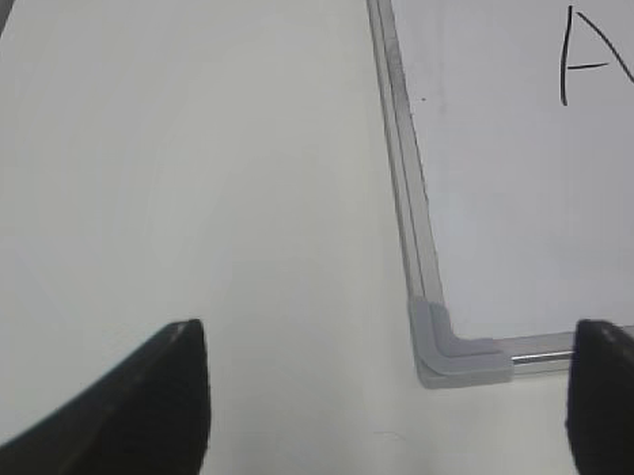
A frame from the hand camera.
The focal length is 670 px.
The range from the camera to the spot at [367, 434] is 349 mm.
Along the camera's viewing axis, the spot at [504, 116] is 447 mm out.
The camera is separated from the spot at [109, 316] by 408 mm.
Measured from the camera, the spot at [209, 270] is 417 mm away.
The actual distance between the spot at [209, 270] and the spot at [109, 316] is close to 62 mm.
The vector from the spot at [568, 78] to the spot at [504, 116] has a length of 59 mm.
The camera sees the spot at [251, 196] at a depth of 445 mm.
